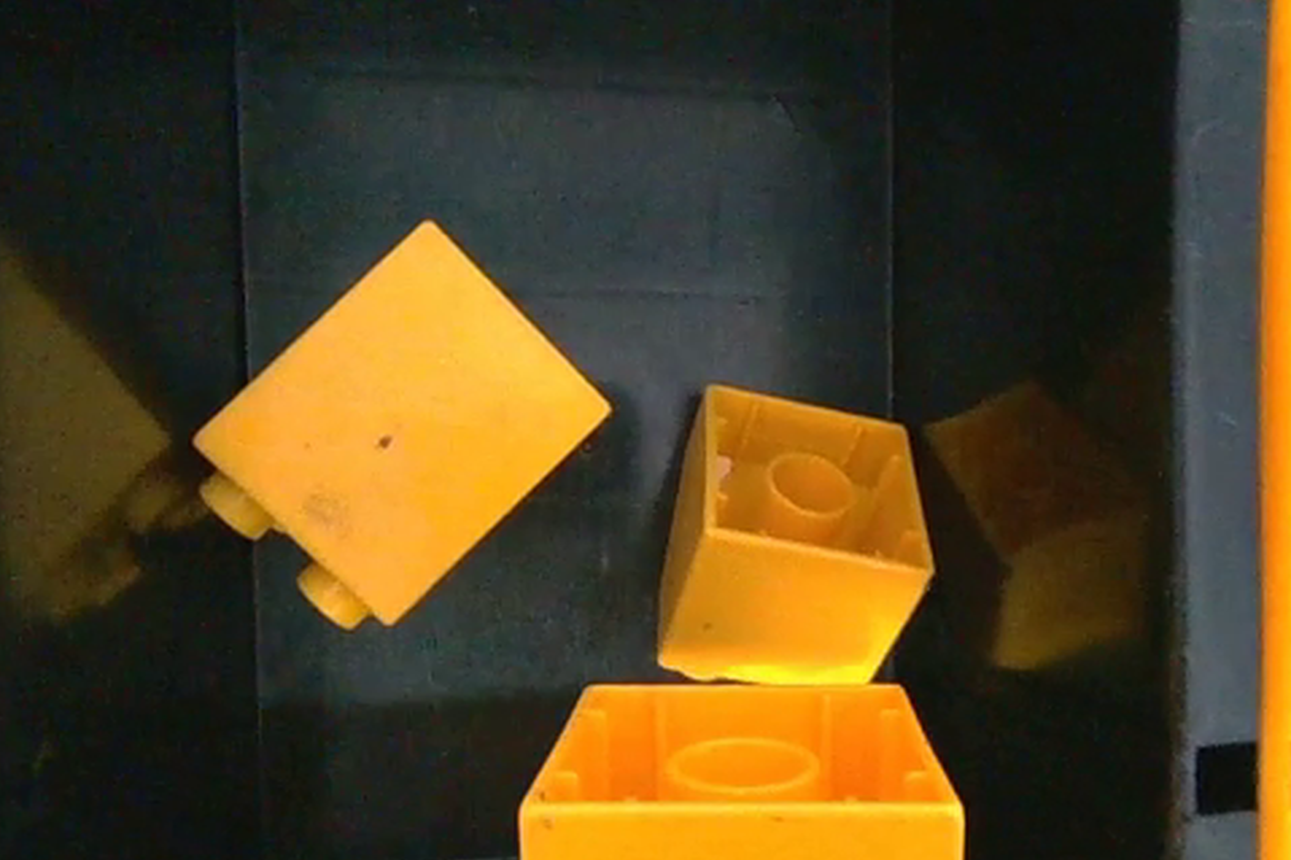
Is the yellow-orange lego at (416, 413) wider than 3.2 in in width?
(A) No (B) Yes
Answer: A
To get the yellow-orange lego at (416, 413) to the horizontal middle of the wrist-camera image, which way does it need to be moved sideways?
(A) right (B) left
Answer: A
